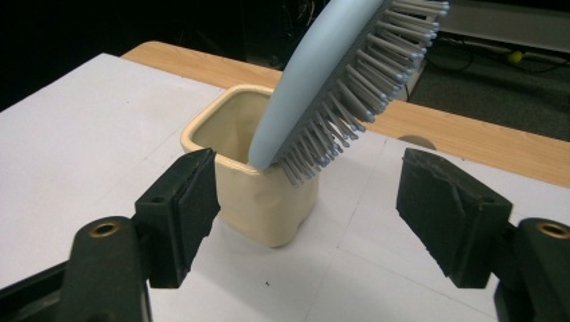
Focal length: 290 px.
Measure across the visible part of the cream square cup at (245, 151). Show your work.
True span ≈ 12.8 cm
Opposite edges: (217, 100), (293, 237)
Span in pixels = √((293 − 217)² + (237 − 100)²) = 157 px
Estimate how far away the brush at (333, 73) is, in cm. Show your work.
True span ≈ 3.9 cm
Opposite edges: (297, 47), (384, 109)
Span in pixels = √((384 − 297)² + (109 − 47)²) = 107 px
Depth = focal length × true span ÷ span in pixels = 290 × 3.9 ÷ 107 = 10.6 cm
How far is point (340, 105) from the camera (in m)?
0.112
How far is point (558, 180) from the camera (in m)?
0.298
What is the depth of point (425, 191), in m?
0.089
